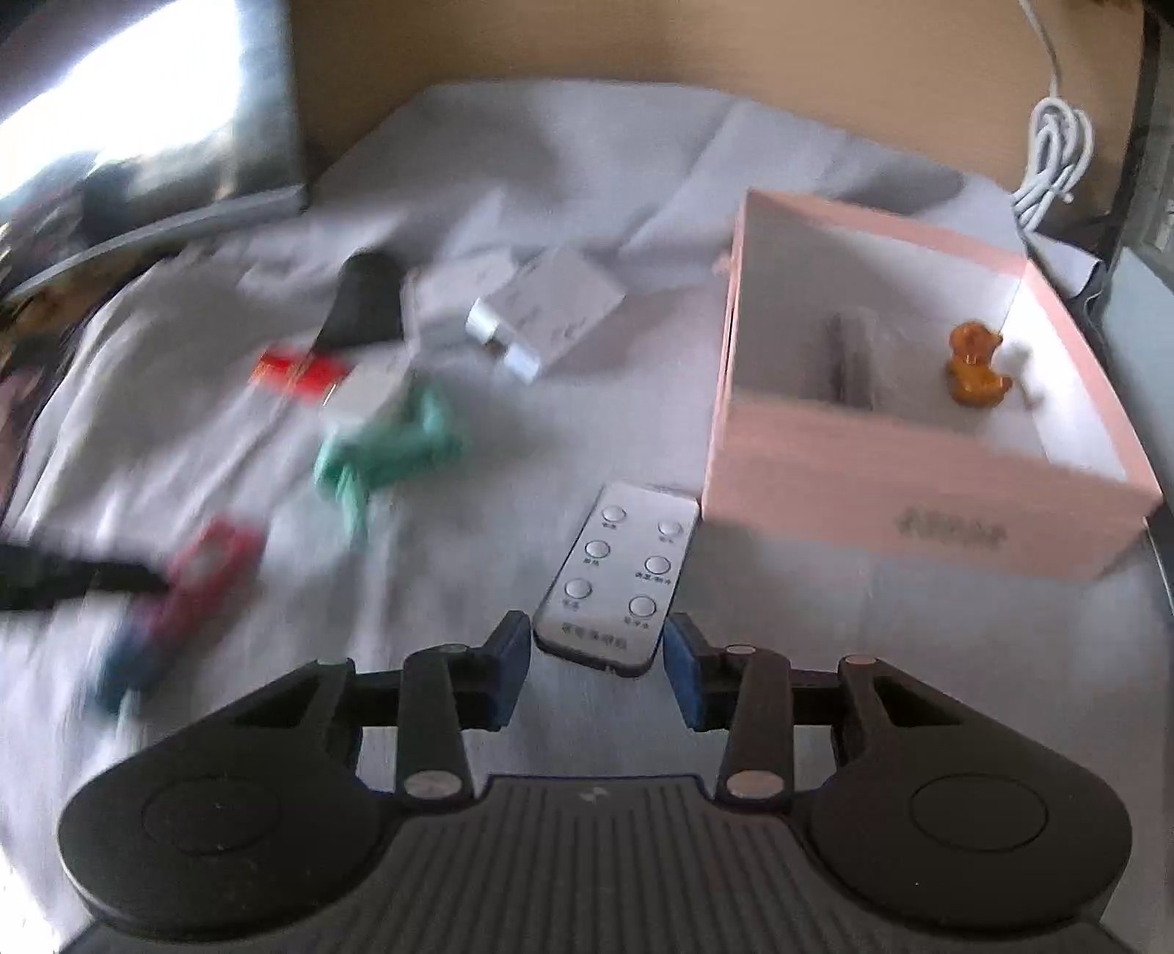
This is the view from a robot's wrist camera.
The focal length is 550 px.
**Question:** The white remote: how wide? Tell me briefly.
**Answer:** Somewhere near 40 mm.

**Question:** Checking: how far is the amber figurine from my camera right now? Tell me briefly.
**Answer:** Estimated at 241 mm.

**Question:** the depth at the open pink box? Tell me briefly.
**Answer:** Close to 156 mm.

